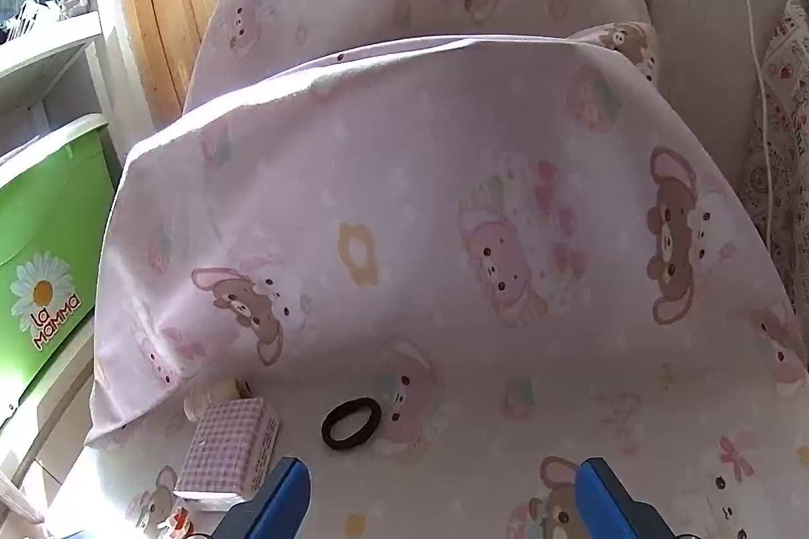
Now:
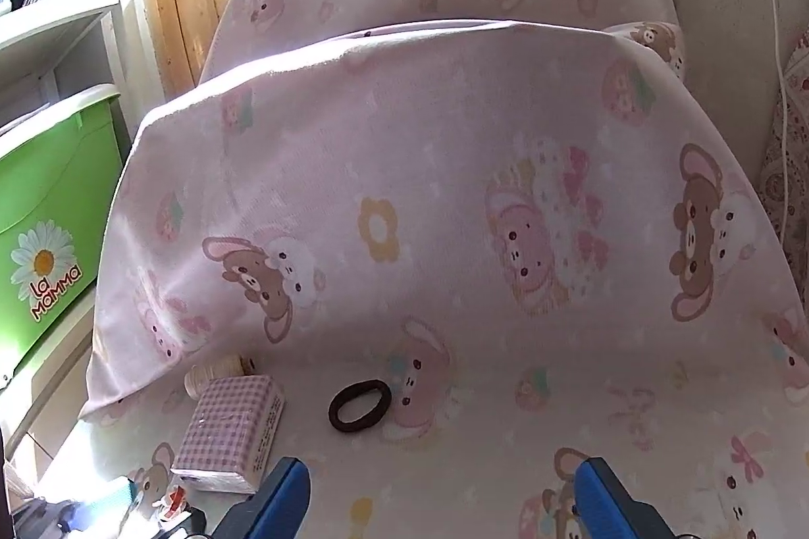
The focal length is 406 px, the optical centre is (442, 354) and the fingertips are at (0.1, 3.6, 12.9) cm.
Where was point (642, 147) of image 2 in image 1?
[611, 154]
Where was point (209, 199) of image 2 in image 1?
[195, 232]
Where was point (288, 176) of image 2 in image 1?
[268, 206]
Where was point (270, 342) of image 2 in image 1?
[263, 365]
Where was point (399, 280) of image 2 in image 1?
[381, 301]
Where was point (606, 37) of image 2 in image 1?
[568, 46]
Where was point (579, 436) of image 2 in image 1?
[565, 444]
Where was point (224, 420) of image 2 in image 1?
[222, 442]
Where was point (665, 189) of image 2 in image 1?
[637, 195]
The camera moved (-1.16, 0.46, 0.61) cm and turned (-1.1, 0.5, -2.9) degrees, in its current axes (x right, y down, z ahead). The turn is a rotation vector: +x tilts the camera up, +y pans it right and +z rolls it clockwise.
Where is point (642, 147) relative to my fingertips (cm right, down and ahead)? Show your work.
Match in image 1: (611, 154)
Lens distortion: too large to triangulate
Estimated depth ≈ 15.9 cm
Right of the camera ≈ 9.6 cm
Down from the camera ≈ -10.0 cm
From the fingertips = (right, down, depth) − fingertips = (9.6, -10.0, 15.9) − (0.1, 3.6, 12.9) = (9.5, -13.6, 3.0) cm
Would the fingertips close on that exact spot? no
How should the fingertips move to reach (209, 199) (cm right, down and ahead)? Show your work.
Match in image 1: (195, 232)
Lens distortion: too large to triangulate
Estimated depth ≈ 19.3 cm
Right of the camera ≈ -13.4 cm
Down from the camera ≈ -8.9 cm
From the fingertips = (right, down, depth) − fingertips = (-13.4, -8.9, 19.3) − (0.1, 3.6, 12.9) = (-13.5, -12.5, 6.4) cm
Would the fingertips close on that exact spot? no
